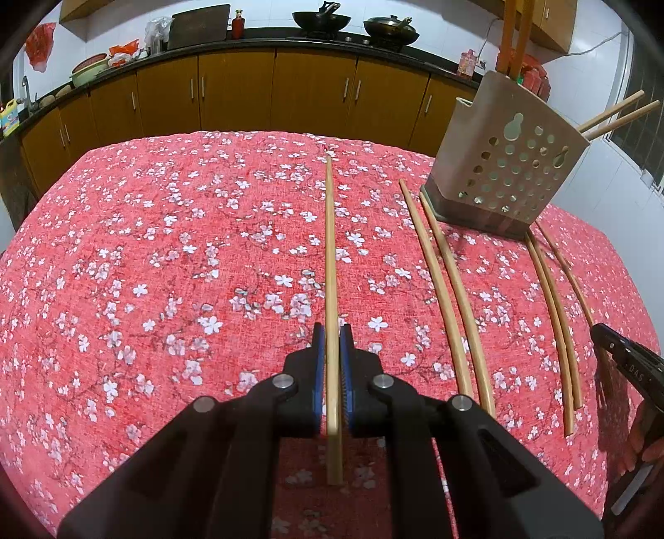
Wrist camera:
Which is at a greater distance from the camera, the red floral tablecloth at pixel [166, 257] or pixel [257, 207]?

That's pixel [257, 207].

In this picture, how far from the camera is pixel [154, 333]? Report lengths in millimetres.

112 mm or so.

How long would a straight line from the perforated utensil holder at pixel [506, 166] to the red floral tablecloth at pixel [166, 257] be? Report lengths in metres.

It's about 0.269 m.

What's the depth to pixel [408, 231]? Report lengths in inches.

Approximately 7.8 in.

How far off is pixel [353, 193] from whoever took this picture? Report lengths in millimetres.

Pixel [353, 193] sits about 219 mm away.

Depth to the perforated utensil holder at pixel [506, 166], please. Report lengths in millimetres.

163 mm or so.

